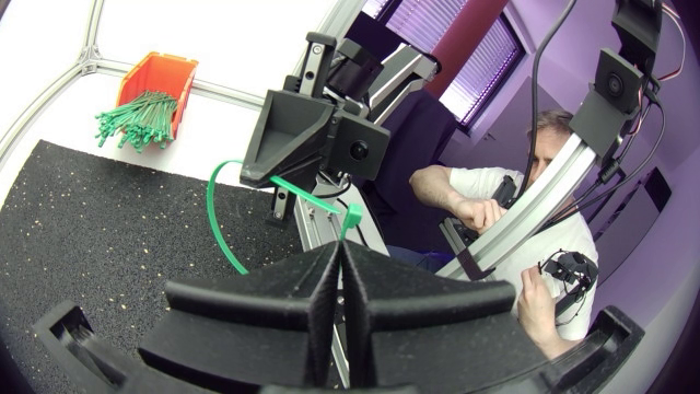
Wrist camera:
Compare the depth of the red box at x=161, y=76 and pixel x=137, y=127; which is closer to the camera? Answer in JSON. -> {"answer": "pixel x=137, y=127"}
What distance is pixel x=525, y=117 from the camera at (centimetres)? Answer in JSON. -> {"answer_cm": 274.8}
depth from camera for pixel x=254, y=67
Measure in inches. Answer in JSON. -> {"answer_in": 26.3}
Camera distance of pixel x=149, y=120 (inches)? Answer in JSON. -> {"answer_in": 12.9}
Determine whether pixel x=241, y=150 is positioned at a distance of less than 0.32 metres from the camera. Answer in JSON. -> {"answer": false}
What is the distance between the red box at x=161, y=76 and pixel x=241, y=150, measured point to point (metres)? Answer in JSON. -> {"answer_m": 0.307}
